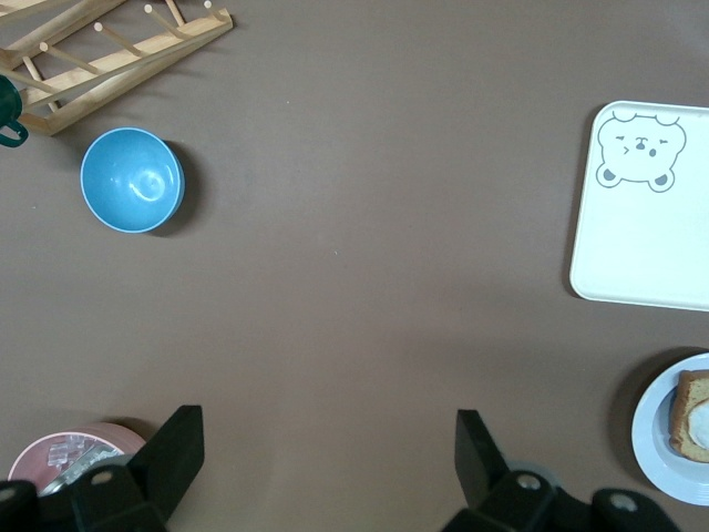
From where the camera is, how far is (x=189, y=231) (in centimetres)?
61.2

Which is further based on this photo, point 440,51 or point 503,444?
point 503,444

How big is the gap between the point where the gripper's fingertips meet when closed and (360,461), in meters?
0.52

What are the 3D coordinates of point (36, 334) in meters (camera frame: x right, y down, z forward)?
(-0.483, 0.095, 0.638)

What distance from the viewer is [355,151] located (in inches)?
23.22

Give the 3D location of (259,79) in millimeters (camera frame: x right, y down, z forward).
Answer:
(-134, -262, 584)

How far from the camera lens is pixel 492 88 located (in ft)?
1.88

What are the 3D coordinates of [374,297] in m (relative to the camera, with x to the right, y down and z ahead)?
(0.024, 0.038, 0.611)

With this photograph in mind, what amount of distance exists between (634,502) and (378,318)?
521 millimetres

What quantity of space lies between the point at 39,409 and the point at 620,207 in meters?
0.90

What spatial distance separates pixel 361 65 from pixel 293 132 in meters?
0.13

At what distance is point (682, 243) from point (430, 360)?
0.38 meters

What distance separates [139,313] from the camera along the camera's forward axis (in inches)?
24.73

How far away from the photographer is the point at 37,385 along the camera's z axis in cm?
64.7

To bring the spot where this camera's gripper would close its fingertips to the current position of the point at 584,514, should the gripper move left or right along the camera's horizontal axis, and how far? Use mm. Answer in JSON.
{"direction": "right", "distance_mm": 63}

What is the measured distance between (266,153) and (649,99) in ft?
1.71

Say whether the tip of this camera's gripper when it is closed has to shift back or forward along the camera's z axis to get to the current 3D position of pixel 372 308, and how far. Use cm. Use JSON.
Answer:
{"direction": "forward", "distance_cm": 44.9}

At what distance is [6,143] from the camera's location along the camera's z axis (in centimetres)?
50.5

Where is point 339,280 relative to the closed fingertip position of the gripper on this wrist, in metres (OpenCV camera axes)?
(-0.016, -0.048, 0.446)

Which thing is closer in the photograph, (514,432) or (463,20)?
(463,20)

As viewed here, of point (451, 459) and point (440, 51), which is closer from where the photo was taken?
point (440, 51)

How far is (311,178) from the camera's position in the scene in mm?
596

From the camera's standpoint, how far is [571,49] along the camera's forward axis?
563mm

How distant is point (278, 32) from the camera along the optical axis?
0.58m

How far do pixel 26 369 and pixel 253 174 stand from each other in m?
0.46
